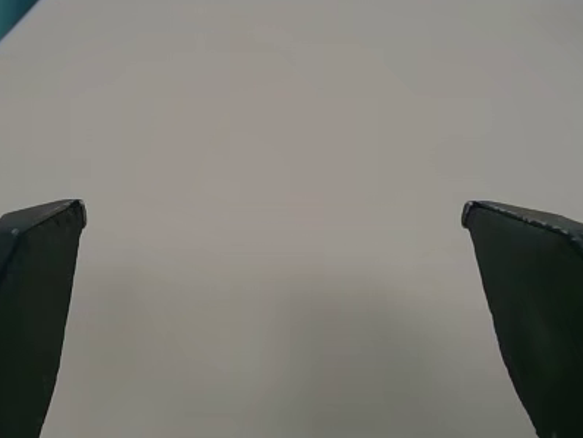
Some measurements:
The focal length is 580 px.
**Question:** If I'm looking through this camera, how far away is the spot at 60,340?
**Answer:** Around 8.8 centimeters.

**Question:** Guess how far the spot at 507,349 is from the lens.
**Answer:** The spot at 507,349 sits about 9.5 centimeters away.

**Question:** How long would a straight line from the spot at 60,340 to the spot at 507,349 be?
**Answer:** Best guess: 6.9 centimeters.

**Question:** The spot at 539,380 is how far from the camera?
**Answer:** Roughly 8.6 centimeters.

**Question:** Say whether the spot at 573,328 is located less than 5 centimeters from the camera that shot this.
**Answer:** No

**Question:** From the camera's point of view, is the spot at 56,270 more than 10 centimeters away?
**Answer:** No

